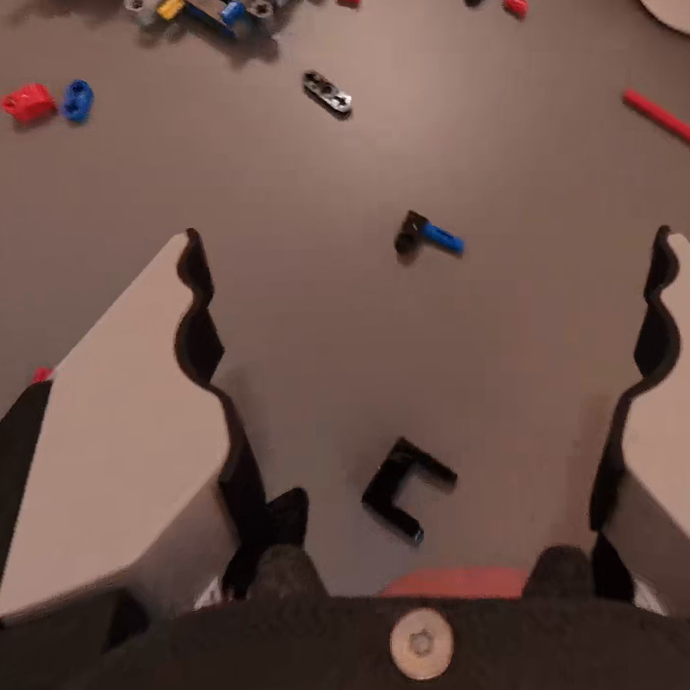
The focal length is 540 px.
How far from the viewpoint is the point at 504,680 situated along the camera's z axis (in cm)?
5.0

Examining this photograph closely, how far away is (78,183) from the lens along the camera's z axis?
0.21m

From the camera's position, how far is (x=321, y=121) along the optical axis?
20.4 cm

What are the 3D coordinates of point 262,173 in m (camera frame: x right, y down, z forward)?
(-0.030, -0.067, 0.205)

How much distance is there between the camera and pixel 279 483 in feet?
0.64

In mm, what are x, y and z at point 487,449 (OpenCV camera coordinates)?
(52, 35, 190)

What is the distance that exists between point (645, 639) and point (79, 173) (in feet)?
0.73

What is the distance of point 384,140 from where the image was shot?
202 mm

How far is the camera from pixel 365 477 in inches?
7.64

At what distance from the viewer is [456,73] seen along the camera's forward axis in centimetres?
20.1

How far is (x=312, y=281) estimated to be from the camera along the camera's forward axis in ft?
0.66

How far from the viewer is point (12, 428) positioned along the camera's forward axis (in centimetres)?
8.5

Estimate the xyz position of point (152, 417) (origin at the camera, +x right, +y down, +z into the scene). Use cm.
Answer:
(-2.6, 0.9, 8.4)
